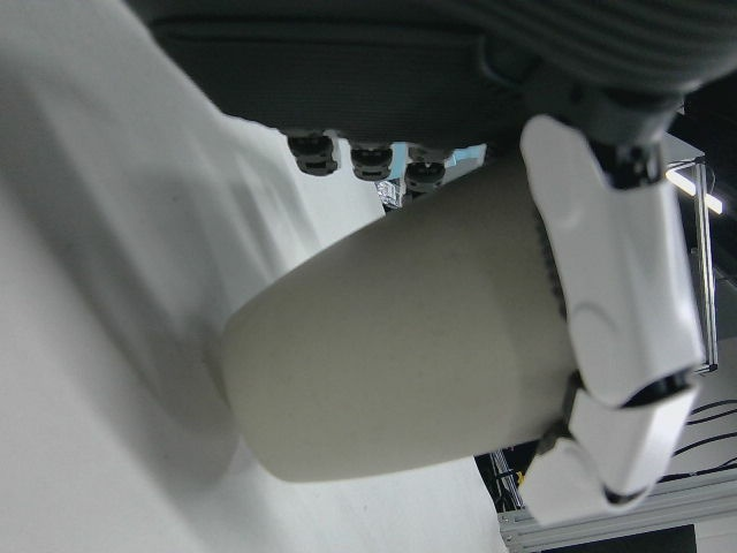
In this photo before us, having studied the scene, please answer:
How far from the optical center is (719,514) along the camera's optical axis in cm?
73.3

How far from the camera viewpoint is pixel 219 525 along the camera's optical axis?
0.14 m

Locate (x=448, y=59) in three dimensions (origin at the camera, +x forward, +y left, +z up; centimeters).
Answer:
(7.8, -1.2, 3.2)

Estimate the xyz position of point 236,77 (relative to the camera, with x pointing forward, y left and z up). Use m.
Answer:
(0.086, 0.022, 0.032)

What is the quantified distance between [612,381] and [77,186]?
0.400 ft

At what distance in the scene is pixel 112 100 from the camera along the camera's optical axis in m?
0.15

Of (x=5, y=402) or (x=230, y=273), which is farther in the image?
(x=230, y=273)

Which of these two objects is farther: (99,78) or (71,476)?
(99,78)

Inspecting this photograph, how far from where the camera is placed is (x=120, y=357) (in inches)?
4.91

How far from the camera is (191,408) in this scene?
5.74 inches

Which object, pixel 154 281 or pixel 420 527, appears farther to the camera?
pixel 420 527

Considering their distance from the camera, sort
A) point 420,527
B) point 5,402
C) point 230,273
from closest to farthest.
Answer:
point 5,402, point 230,273, point 420,527

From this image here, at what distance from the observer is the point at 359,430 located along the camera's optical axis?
4.67 inches

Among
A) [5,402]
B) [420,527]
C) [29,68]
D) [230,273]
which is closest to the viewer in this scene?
[5,402]

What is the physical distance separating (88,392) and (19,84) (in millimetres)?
69

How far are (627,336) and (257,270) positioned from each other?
16.0cm

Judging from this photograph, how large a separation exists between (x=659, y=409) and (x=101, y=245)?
12.2 centimetres

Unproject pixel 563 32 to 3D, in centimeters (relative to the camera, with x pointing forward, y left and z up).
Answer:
(6.2, -2.2, 2.8)

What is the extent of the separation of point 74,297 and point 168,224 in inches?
1.91

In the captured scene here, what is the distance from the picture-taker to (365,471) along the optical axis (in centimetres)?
13.0

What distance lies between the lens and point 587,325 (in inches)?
3.19

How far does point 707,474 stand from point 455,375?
825 mm

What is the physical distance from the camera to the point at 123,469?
0.12 m
